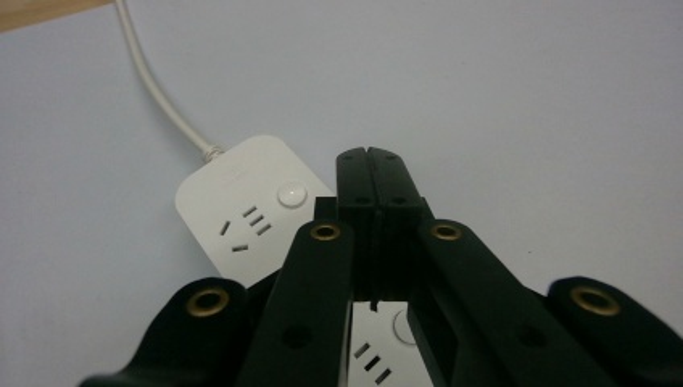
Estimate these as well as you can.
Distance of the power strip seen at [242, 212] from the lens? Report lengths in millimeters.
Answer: Estimated at 174 mm.
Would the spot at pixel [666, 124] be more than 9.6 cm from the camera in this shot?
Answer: Yes.
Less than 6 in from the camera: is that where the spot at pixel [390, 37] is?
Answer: No.
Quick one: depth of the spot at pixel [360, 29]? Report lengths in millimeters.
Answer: It's about 296 mm away.
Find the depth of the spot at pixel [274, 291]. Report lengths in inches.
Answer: The depth is 2.4 in.
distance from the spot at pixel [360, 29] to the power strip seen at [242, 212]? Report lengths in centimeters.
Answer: ~20.3 cm
